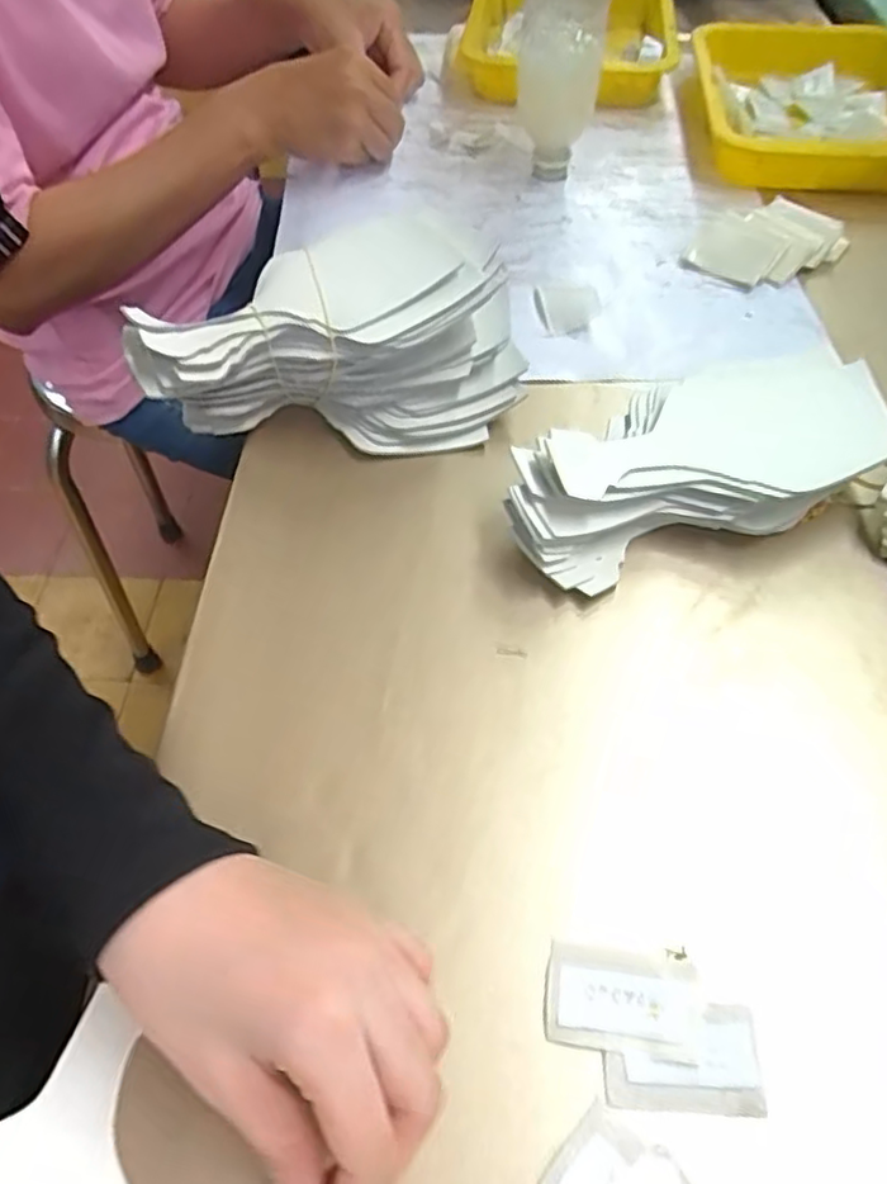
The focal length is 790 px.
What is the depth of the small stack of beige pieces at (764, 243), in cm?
56.3
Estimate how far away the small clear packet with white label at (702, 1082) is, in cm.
28.0
